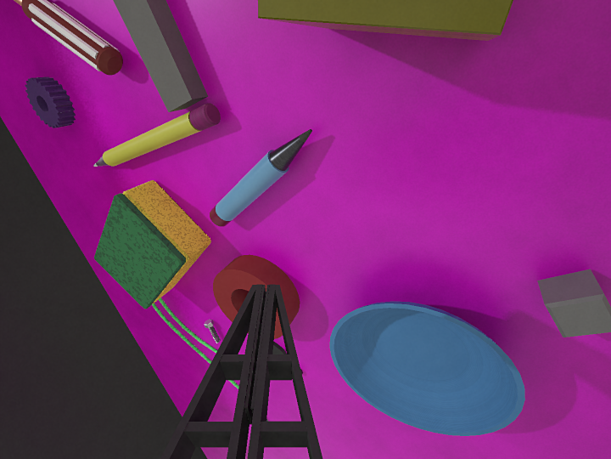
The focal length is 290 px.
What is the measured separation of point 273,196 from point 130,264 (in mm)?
142

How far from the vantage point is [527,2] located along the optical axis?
0.10 meters

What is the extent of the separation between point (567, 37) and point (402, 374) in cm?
19.6

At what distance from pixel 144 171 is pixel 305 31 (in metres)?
0.16

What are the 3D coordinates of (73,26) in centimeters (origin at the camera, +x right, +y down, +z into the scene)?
(-13.6, -11.9, 17.3)

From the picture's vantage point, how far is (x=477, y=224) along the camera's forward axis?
0.457ft

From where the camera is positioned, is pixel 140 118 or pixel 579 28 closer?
pixel 579 28

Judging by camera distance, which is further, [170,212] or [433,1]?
[170,212]

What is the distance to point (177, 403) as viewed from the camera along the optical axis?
1.523 ft

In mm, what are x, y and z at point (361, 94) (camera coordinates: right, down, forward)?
(25, -61, 134)

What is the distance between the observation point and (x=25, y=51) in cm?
22.0

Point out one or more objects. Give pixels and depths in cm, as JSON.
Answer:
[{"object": "marker", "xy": [257, 181], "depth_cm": 16.5}, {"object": "bowl", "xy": [427, 368], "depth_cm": 19.2}, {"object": "sponge", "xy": [148, 242], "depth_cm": 21.0}, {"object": "bolt", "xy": [210, 325], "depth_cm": 28.7}, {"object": "block", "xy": [576, 303], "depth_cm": 11.9}]

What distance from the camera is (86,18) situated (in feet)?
0.59

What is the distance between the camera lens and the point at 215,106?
16.8 centimetres

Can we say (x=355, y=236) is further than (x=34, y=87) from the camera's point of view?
No

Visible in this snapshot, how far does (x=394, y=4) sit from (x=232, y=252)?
190 mm

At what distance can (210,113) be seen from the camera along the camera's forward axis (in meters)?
0.16

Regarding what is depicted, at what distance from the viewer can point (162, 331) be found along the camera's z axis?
35.8 centimetres
